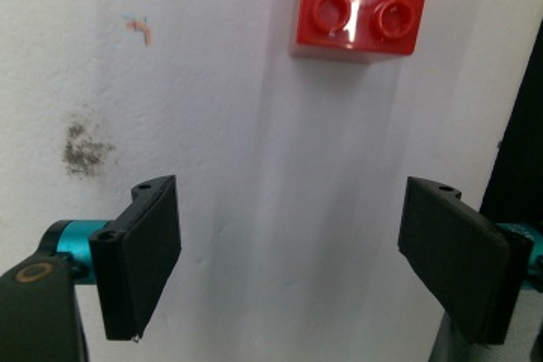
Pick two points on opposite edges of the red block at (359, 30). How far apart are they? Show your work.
True size ≈ 3.1 cm
Edges: (296, 30), (417, 30)
Apparent size = 417 - 296 = 121 px
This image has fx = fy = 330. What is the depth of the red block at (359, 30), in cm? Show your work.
Depth = focal length * true size / apparent size = 330 * 3.1 / 121 = 8.5 cm
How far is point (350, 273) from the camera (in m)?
0.15
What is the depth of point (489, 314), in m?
0.07
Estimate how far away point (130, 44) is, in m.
0.13
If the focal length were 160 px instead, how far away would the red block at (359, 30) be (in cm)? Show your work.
Depth = focal length * true size / apparent size = 160 * 3.1 / 121 = 4.1 cm
